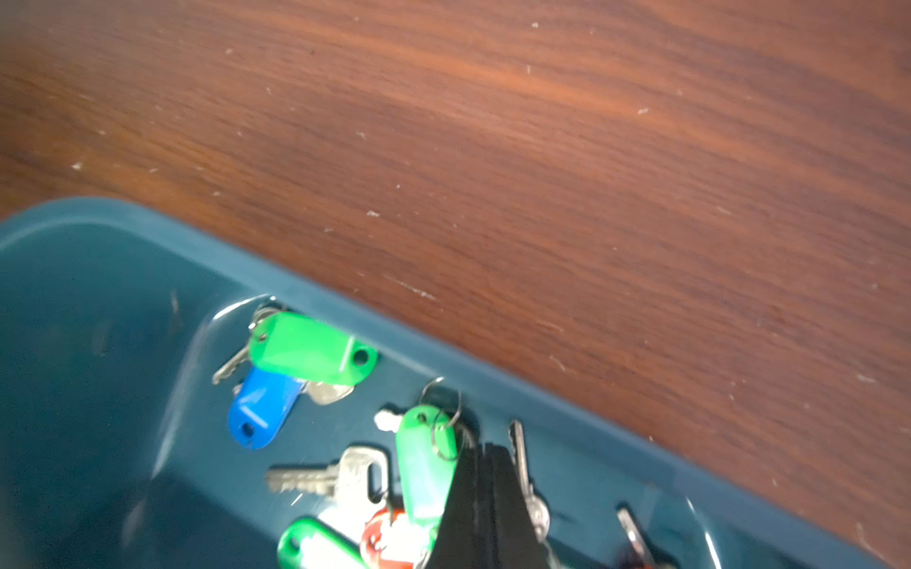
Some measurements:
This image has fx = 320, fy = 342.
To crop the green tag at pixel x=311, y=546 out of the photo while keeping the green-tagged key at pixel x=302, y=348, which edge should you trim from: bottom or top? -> bottom
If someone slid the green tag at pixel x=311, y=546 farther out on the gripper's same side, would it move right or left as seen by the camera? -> left
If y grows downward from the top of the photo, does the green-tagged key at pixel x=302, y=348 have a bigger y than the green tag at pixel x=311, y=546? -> no
